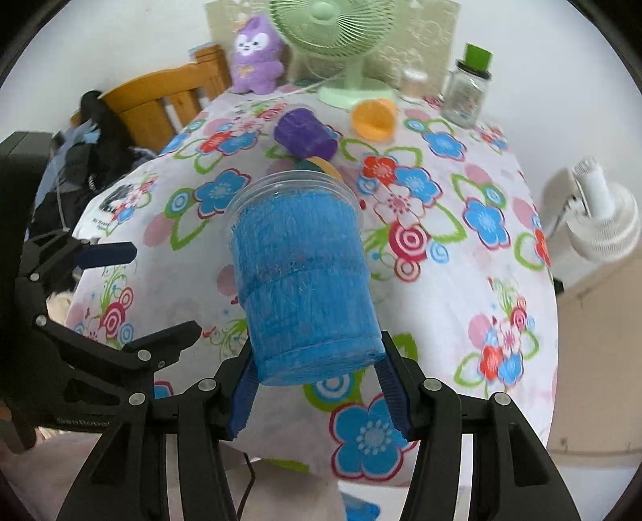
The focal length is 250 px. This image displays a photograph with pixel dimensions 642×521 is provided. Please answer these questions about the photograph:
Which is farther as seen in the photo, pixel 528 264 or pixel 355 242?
pixel 528 264

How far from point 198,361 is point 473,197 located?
40.9 cm

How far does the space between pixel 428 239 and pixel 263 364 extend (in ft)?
0.810

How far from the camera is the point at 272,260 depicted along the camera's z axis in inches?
3.55

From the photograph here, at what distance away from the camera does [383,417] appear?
192 mm

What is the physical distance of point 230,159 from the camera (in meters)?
0.352

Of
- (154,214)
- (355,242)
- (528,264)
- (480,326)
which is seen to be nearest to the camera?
(355,242)

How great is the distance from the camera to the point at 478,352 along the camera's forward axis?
0.687 feet

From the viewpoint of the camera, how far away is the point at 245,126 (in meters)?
0.397

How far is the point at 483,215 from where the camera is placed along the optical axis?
0.283 meters

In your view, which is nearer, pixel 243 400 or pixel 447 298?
pixel 243 400

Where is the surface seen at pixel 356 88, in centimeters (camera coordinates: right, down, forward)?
(7.8, -39.2, 40.8)

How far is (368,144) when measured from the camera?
1.145 feet

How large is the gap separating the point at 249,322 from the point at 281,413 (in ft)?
0.492

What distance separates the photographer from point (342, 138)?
0.359 m

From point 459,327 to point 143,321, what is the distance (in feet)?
1.178

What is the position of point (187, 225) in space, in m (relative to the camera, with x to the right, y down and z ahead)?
(-0.178, -0.067, 0.297)
